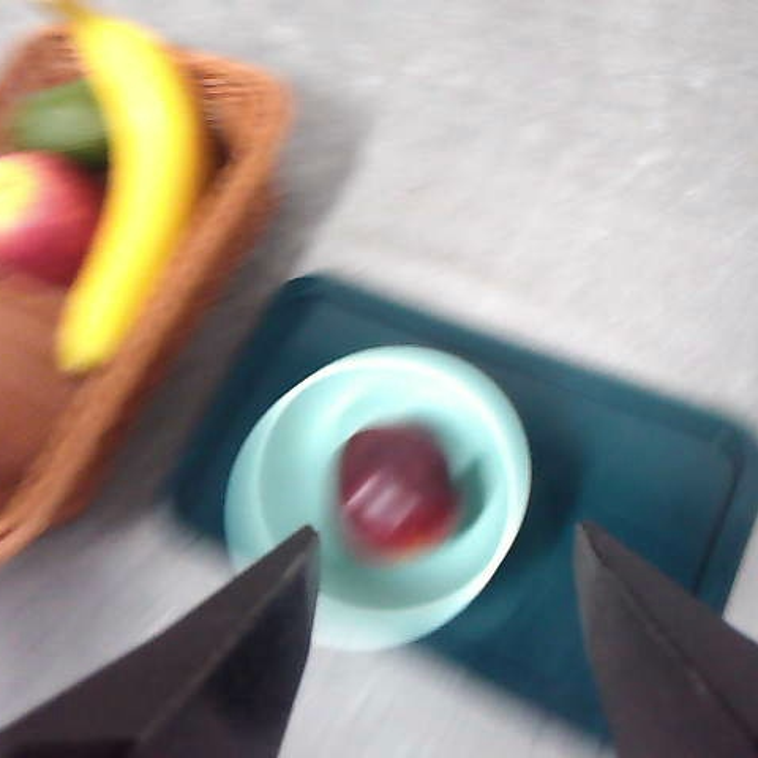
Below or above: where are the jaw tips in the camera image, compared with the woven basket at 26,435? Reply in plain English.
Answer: In the camera image, the jaw tips are below the woven basket at 26,435.
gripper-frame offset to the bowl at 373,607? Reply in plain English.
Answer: Measured from the fingertips in the gripper's frame, the bowl at 373,607 lies 29 millimetres left, 118 millimetres down and 130 millimetres forward.
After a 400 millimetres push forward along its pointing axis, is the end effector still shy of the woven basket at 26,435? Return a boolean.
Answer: false
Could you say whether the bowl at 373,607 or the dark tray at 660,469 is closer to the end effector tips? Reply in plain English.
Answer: The bowl is nearest.
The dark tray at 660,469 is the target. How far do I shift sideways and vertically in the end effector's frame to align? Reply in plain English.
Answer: The in-plane displacement from the gripper axis to the dark tray at 660,469 amounts to 99 millimetres right and 87 millimetres down.
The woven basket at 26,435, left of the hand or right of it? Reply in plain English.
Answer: I'd say left.
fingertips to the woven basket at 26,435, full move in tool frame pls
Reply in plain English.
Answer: Shift 226 millimetres left, 97 millimetres down and 246 millimetres forward.
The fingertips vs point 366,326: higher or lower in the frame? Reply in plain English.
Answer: The fingertips are lower in the frame.
